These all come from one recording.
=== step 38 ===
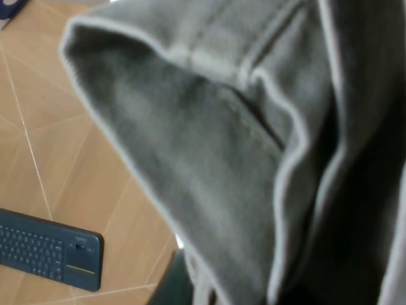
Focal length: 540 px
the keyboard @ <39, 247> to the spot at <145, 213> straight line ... 11.7 inches
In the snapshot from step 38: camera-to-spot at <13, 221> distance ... 48.8 inches
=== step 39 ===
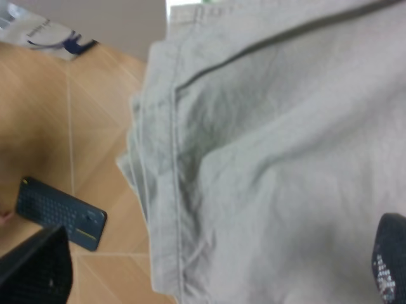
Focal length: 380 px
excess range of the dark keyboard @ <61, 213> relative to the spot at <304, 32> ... 35.3 inches
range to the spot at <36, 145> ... 49.4 inches
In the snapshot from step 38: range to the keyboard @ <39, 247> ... 48.0 inches
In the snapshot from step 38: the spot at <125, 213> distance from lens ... 43.8 inches
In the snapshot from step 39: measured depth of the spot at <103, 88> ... 45.0 inches
